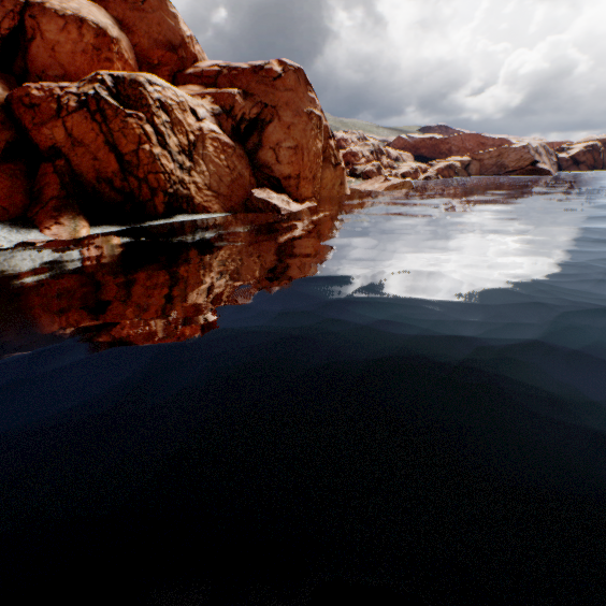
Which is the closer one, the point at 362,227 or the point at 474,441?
the point at 474,441

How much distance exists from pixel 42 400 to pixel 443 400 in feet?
39.1

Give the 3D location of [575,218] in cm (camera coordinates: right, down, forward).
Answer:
(2741, -848, 3541)

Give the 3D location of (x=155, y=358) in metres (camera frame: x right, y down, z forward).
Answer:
(-5.36, 2.00, 12.29)

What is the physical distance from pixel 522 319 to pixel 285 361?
403 inches

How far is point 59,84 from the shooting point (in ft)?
122

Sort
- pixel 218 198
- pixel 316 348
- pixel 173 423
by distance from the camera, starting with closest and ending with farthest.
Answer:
1. pixel 173 423
2. pixel 316 348
3. pixel 218 198

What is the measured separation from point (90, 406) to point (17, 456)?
78.2 inches

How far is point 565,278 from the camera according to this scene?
19.0m

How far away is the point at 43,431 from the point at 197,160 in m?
41.0

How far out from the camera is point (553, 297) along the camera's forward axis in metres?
16.7

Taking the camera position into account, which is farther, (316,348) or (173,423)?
(316,348)

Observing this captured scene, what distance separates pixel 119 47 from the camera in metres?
42.9

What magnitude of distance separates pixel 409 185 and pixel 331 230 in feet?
142

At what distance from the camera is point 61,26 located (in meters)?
40.0

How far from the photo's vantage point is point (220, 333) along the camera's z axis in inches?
549

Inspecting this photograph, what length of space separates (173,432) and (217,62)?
60459mm

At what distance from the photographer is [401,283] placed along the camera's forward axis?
750 inches

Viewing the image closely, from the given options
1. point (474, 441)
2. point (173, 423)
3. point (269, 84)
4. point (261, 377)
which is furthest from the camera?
point (269, 84)

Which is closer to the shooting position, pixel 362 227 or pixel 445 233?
pixel 445 233

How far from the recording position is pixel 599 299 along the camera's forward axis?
642 inches

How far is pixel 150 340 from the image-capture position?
13540mm

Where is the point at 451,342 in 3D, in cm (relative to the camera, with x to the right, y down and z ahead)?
(552, 146, 1287)
